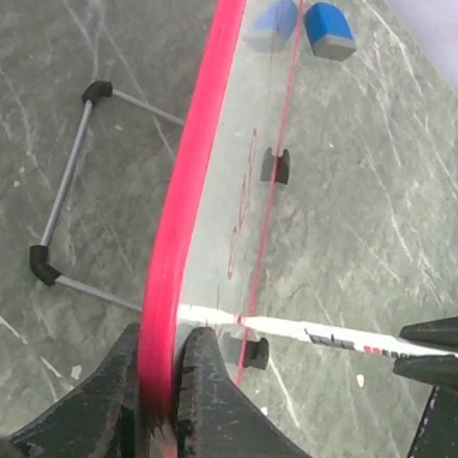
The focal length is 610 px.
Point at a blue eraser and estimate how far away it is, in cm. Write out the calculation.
Pixel: (327, 28)
Edges: (319, 3), (338, 59)
Size in the image = √((338 - 319)² + (59 - 3)²) = 59 px
True size ≈ 5.6 cm
Distance from the camera = focal length × true size / size in the image = 610 × 5.6 / 59 = 57.9 cm
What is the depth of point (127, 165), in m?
0.414
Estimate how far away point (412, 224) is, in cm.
59.6
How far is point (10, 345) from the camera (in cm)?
33.4
